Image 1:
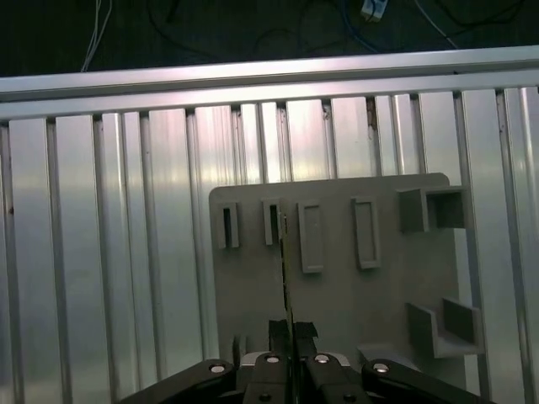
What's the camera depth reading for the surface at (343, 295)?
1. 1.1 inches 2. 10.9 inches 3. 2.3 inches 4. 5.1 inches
2
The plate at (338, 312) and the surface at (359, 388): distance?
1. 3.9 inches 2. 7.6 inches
2
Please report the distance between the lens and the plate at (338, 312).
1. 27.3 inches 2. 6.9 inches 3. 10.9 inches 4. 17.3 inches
3
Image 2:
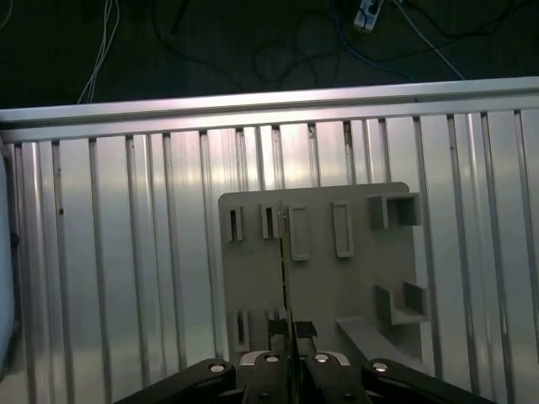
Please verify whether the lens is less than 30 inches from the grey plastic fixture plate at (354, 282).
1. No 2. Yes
2
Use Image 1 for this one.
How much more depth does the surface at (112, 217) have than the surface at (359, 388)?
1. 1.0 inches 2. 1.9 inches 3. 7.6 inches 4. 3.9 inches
3
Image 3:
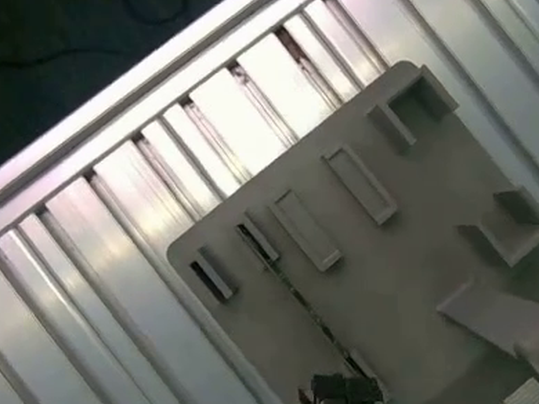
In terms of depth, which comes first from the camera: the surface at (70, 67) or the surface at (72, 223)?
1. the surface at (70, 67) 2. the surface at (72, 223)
2
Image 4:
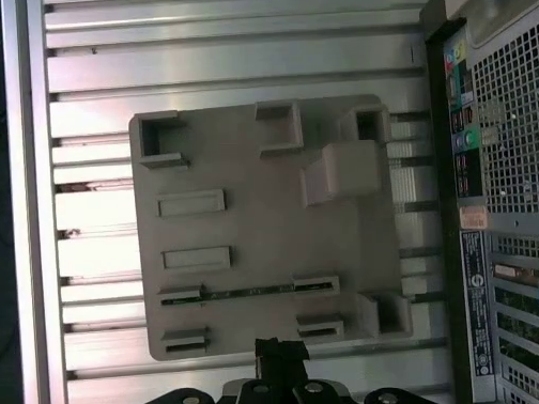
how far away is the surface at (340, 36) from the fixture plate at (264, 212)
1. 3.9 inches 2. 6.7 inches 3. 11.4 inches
2
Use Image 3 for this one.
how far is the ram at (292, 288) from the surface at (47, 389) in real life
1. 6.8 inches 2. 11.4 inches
1
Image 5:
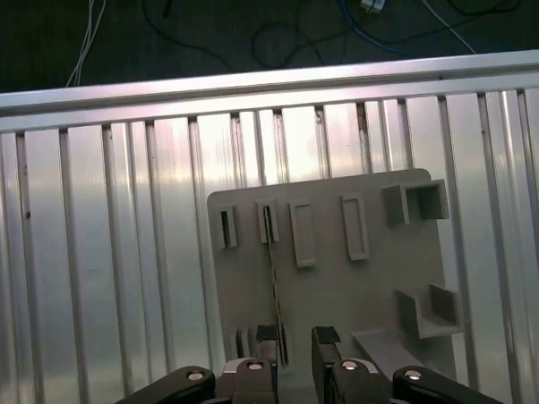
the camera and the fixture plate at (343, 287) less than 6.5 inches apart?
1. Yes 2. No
2
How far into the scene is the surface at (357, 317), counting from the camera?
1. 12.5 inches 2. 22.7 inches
1
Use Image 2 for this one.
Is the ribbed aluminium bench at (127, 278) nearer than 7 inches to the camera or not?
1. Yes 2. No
2
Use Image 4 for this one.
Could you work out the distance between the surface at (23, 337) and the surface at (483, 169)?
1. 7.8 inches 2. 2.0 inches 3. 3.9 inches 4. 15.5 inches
4
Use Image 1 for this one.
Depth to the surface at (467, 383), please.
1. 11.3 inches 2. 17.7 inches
1
